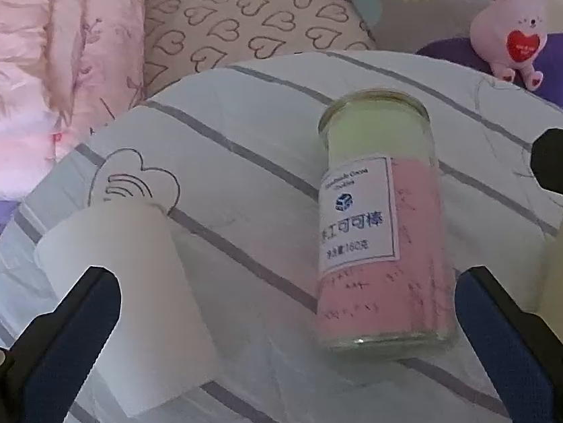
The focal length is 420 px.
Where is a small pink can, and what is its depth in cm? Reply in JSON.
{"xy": [385, 291], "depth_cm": 15.8}
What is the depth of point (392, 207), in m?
0.18
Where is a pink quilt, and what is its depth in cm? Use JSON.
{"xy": [4, 44], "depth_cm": 61.3}
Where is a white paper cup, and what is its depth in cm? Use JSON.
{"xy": [157, 355], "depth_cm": 14.7}
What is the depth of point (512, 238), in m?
0.24
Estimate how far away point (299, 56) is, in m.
0.33
